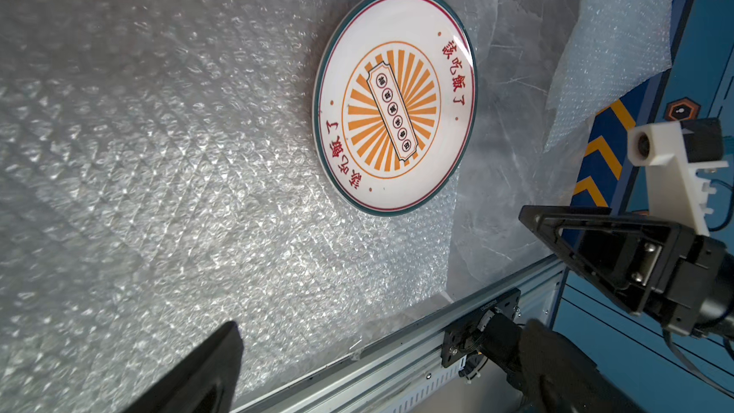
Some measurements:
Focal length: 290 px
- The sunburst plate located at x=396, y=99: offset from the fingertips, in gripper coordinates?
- Right 0.4 inches / up 1.0 inches / forward 7.9 inches
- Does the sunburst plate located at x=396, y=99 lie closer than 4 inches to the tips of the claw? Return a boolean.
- False
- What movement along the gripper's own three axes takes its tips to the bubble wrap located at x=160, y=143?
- Left 5.2 inches / up 1.0 inches / forward 3.8 inches
